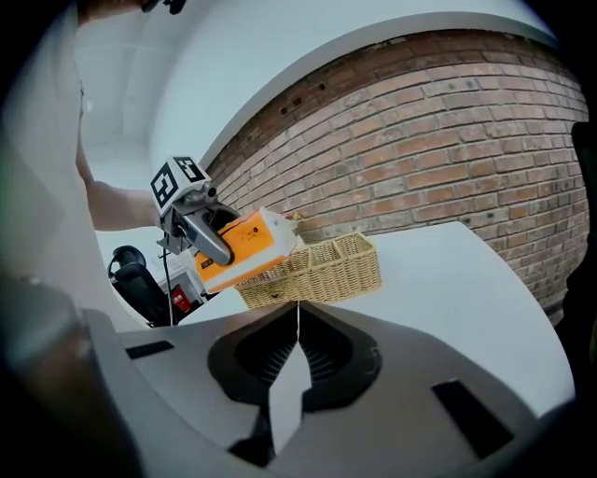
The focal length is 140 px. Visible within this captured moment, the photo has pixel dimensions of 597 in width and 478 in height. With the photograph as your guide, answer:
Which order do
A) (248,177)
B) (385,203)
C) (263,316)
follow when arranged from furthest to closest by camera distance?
(248,177), (385,203), (263,316)

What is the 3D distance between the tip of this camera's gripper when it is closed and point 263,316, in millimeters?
30

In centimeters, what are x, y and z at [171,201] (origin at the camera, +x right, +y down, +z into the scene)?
(-17.9, -5.0, 15.5)

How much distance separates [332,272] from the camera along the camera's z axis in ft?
0.814

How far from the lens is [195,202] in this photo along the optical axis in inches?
7.45

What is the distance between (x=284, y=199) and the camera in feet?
2.220

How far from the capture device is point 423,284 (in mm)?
205

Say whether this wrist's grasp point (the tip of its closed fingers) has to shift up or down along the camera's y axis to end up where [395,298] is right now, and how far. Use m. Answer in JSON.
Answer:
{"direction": "down", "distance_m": 0.056}

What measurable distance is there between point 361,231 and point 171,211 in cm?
57.9

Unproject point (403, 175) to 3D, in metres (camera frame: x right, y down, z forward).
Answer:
(0.355, -0.208, 0.395)

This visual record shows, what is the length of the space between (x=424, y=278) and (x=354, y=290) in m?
0.145

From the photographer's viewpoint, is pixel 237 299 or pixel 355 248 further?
pixel 237 299

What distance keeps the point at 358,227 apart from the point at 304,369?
0.503 meters

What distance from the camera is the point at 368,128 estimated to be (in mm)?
391

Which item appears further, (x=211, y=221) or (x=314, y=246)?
(x=314, y=246)

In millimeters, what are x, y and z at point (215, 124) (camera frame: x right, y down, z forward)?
(-423, -575, 548)

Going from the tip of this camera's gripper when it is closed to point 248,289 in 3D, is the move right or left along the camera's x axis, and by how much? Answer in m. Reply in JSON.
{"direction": "left", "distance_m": 0.098}

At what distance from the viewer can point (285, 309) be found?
0.096 metres

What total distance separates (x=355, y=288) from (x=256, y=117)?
850 millimetres

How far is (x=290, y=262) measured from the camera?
0.382m

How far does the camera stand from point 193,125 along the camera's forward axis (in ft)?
2.111

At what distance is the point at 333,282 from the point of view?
0.837 ft

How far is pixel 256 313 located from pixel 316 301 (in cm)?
20.9

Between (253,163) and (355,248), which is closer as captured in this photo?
(355,248)

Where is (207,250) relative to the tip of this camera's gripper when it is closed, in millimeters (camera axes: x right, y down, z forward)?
(-120, -34, 70)

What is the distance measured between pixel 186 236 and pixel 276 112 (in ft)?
2.192

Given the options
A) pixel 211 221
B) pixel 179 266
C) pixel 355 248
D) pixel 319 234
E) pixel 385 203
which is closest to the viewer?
pixel 211 221
